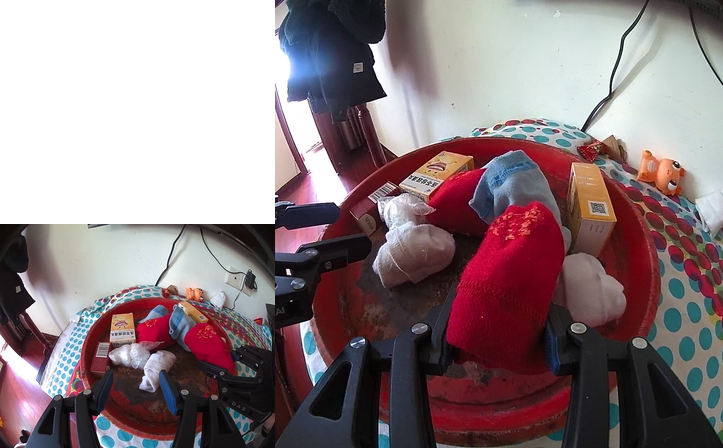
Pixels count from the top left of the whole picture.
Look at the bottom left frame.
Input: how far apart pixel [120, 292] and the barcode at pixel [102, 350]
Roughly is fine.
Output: 27cm
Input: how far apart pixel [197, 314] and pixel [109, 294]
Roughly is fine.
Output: 41cm
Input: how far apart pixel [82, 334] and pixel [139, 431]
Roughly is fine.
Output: 48cm
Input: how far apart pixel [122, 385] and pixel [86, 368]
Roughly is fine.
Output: 7cm
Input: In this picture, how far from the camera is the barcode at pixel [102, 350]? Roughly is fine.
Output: 18cm
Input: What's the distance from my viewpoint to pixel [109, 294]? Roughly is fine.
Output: 47cm
